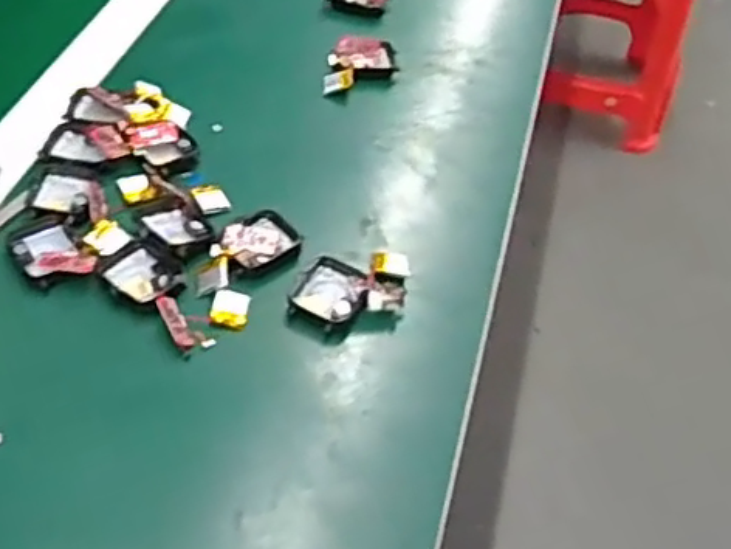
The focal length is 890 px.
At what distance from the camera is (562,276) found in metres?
1.492

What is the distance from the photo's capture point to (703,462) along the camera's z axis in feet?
4.284

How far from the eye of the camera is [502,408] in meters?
1.268

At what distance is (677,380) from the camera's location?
1367mm

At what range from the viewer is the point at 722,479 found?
128.8cm

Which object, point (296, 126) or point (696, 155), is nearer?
point (296, 126)

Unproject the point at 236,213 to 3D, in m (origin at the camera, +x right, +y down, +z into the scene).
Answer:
(-0.078, -0.037, 0.534)

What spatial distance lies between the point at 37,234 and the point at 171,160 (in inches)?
3.87

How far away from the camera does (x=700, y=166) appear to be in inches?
67.73

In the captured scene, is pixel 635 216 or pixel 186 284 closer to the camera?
pixel 186 284

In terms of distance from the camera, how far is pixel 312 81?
0.635 m

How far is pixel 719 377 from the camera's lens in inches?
53.57

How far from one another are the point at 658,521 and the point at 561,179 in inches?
25.67

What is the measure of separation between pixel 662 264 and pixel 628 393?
10.53 inches

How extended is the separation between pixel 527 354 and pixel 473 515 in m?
0.324

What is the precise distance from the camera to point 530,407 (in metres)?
1.352

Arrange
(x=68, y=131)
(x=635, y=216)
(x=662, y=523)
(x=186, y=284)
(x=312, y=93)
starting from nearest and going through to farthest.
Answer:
(x=186, y=284) < (x=68, y=131) < (x=312, y=93) < (x=662, y=523) < (x=635, y=216)

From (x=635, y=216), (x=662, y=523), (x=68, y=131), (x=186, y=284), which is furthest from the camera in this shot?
(x=635, y=216)

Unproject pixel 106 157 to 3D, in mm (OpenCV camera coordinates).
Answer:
(-161, -72, 545)

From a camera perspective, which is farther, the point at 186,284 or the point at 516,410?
the point at 516,410

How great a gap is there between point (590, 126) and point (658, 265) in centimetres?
35.5

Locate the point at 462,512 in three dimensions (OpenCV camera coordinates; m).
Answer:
(0.122, 0.299, 1.128)

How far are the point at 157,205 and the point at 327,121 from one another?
151 mm
